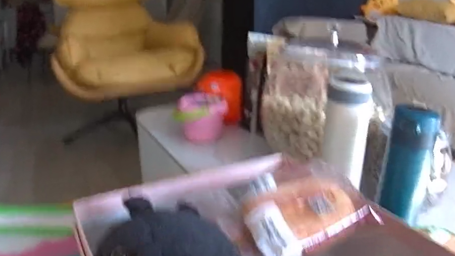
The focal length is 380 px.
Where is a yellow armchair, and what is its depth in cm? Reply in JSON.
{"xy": [125, 60], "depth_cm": 167.6}
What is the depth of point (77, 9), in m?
1.971
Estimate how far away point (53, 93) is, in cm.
297.6
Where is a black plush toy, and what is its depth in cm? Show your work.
Location: (181, 247)
Edges: (106, 236), (239, 254)
Apparent span = √((239 − 106)² + (254 − 236)²) = 134 px
Real span ≈ 7.9 cm
Depth = focal length × real span ÷ apparent span = 380 × 7.9 ÷ 134 = 22.4 cm
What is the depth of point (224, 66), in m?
2.510
